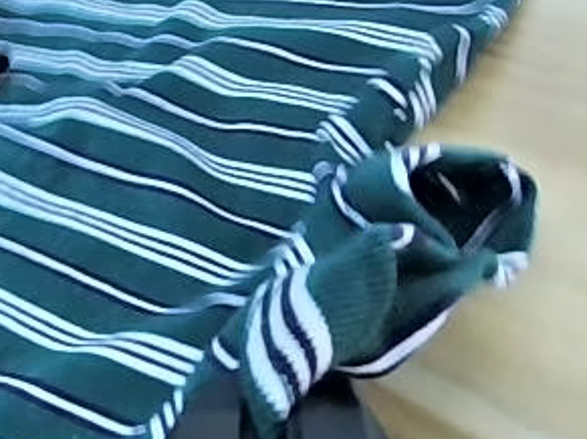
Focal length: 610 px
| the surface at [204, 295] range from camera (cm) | 16.5 |
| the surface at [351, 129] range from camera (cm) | 19.4 |
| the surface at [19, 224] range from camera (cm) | 20.4 |
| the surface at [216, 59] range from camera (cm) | 23.5 |
